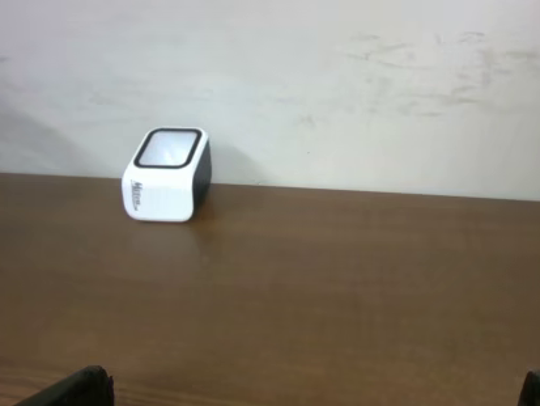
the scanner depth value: 51.9cm
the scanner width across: 11.4cm
